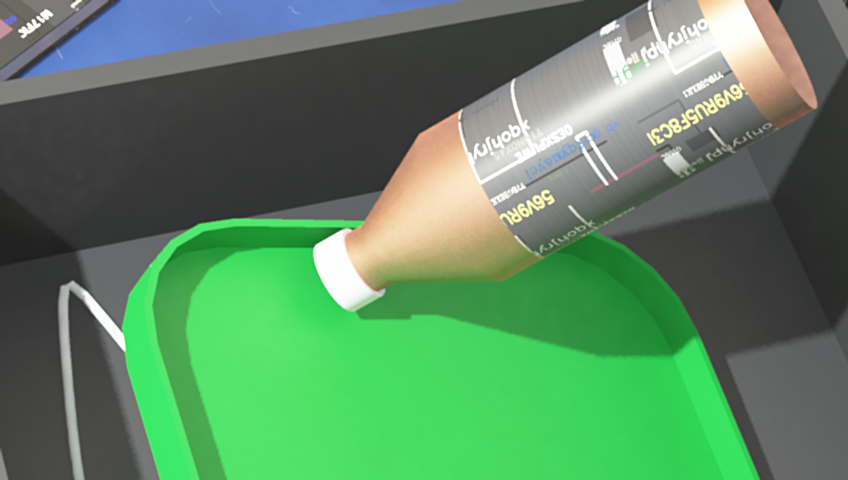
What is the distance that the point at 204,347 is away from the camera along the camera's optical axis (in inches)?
34.12

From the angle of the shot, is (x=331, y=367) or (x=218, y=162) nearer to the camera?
(x=331, y=367)

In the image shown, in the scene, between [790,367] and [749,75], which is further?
[790,367]

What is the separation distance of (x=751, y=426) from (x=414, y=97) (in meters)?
0.204

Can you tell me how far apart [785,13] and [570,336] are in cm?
17.6

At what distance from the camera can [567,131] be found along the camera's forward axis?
2.776 ft

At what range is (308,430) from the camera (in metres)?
0.872

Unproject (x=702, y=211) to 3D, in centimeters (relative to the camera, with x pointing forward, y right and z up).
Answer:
(106.4, 12.8, 1.3)

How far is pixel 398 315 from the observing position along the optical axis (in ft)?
3.049

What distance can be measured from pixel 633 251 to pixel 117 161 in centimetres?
24.0

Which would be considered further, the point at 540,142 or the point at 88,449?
the point at 88,449

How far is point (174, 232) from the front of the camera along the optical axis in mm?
1022

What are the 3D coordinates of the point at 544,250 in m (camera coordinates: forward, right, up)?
(0.874, 0.045, -0.004)

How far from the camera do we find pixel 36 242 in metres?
0.995

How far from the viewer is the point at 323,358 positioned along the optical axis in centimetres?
89.5

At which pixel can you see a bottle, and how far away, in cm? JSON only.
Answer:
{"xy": [574, 146], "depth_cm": 84.6}

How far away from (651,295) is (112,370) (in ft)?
0.768

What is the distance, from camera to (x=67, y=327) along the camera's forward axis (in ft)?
3.233
